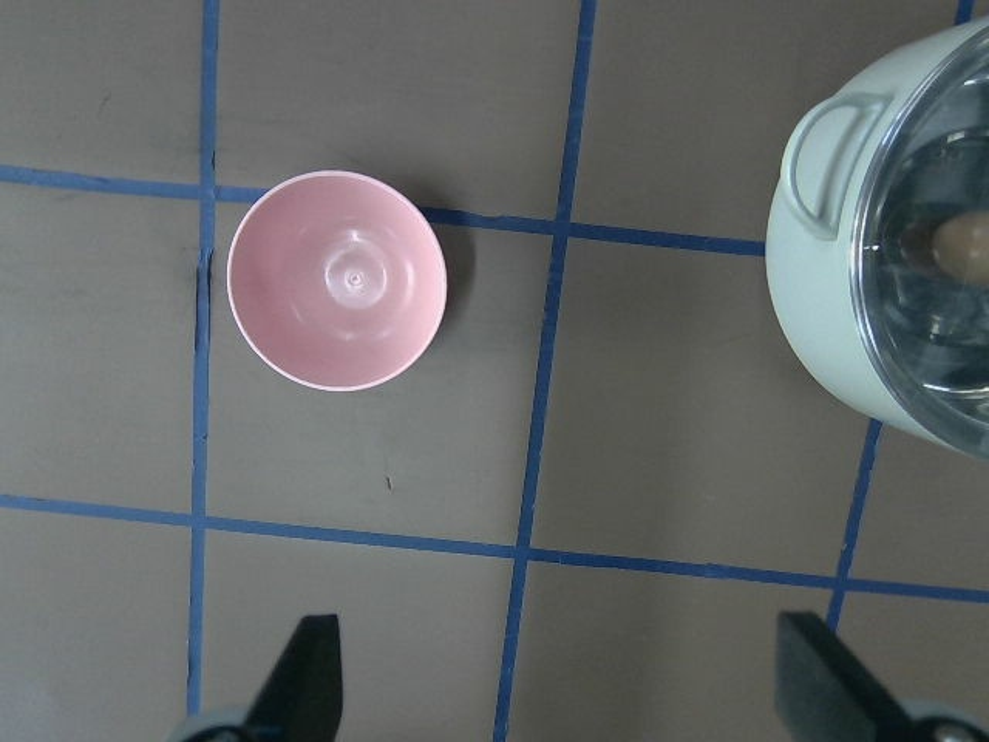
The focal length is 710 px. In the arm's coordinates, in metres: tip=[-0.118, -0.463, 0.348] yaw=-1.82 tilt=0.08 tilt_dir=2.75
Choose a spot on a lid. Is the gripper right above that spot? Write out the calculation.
Lid: at (921, 224)
Going straight down, the gripper lands at: (522, 364)
Error right in the image ≈ 0.242 m
Error up in the image ≈ 0.094 m
Image right, in the arm's axes = (cos(yaw), sin(yaw)) = (cos(-1.82), sin(-1.82)) = (-0.247, -0.969)
Image up, in the arm's axes = (-sin(yaw), cos(yaw)) = (0.969, -0.247)
Move = error right · image right + error up · image up = 0.242 · (-0.247, -0.969) + 0.094 · (0.969, -0.247) = (0.031, -0.258) m
Goal = tip + move = (-0.118, -0.463) + (0.031, -0.258) = (-0.087, -0.721) m
Length of the move = √(0.031² + (-0.258)²) = 0.260 m
Lined up (within 0.02 m)? 0.260 ≥ 0.02, so no
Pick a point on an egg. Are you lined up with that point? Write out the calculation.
Egg: at (960, 246)
Going straight down, the gripper lands at: (522, 364)
Error right in the image ≈ 0.263 m
Error up in the image ≈ 0.081 m
Image right, in the arm's axes = (cos(yaw), sin(yaw)) = (cos(-1.82), sin(-1.82)) = (-0.247, -0.969)
Image up, in the arm's axes = (-sin(yaw), cos(yaw)) = (0.969, -0.247)
Move = error right · image right + error up · image up = 0.263 · (-0.247, -0.969) + 0.081 · (0.969, -0.247) = (0.014, -0.275) m
Goal = tip + move = (-0.118, -0.463) + (0.014, -0.275) = (-0.104, -0.738) m
Length of the move = √(0.014² + (-0.275)²) = 0.275 m
Lined up (within 0.02 m)? 0.275 ≥ 0.02, so no
